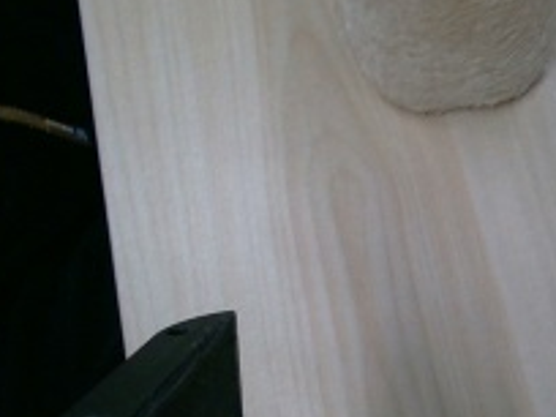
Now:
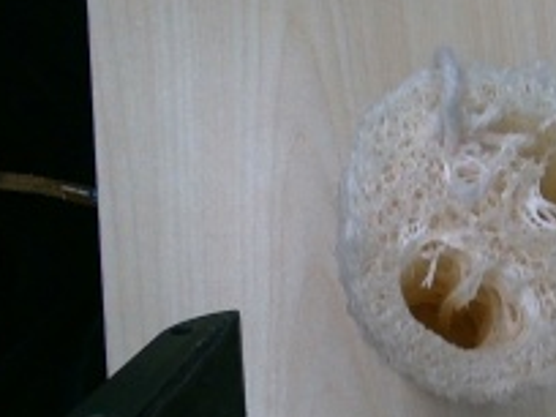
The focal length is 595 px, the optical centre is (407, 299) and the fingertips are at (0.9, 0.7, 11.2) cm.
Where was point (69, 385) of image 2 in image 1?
[64, 289]
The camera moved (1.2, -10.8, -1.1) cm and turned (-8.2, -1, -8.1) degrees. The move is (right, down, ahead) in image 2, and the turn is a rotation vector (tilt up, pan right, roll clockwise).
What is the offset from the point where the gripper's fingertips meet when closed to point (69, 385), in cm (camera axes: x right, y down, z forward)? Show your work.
In image 1: (64, 289)
Lens distortion: small
Corrected for the turn = (64, 289) rotated by (8.2, 1, 8.1) degrees = (82, 156)
Disparity in y = 156 - 385 = -229 px
Pixels from centre = 156 - 299 = -143 px
Depth = (focal length * move down - pixels from centre * move ahead) / disparity = (595 * (-10.8) - (-143) * (-1.1)) / (-229) = (-6426 - 157.3) / (-229) = -6583.3 / (-229) = 28.7 cm
Right of the camera = (x - centre x) * depth / focal length = (69 - 407) * 28.7 / 595 = -16.3 cm
Down from the camera = (y - centre y) * depth / focal length = (385 - 299) * 28.7 / 595 = 4.1 cm
From the fingertips = (right, down, depth) - fingertips = (-16.3, 4.1, 28.7) - (0.9, 0.7, 11.2) = (-17.2, 3.4, 17.5) cm
Between the fingers? no
